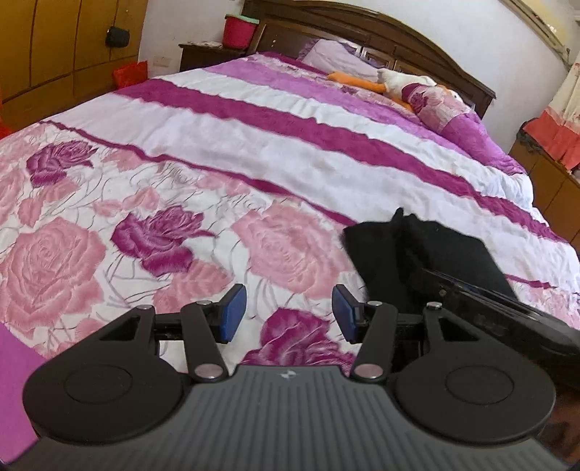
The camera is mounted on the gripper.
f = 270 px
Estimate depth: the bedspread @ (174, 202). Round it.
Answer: The bedspread @ (174, 202) sits 0.27 m from the camera.
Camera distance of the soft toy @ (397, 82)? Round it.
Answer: In this image, the depth of the soft toy @ (397, 82) is roughly 1.28 m.
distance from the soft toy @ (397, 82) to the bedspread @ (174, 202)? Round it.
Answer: Between the soft toy @ (397, 82) and the bedspread @ (174, 202), the distance is 1.47 m.
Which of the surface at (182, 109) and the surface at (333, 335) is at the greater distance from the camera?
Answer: Of the surface at (182, 109) and the surface at (333, 335), the one farther from the camera is the surface at (182, 109).
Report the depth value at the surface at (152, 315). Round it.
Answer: In this image, the depth of the surface at (152, 315) is roughly 0.09 m.
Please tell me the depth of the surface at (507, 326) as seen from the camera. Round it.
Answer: The surface at (507, 326) sits 0.14 m from the camera.
